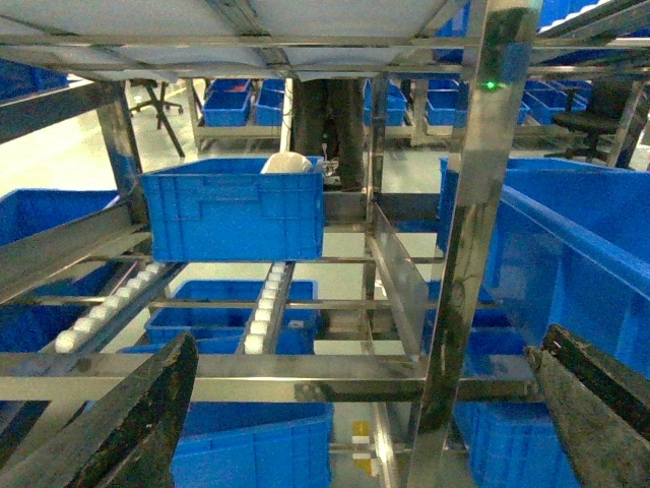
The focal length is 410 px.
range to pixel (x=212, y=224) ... 0.736m.
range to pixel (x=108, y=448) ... 0.065m.
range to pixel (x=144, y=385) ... 0.077m.
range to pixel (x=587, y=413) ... 0.084m.
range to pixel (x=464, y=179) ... 0.337m.
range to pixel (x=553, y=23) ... 0.568m.
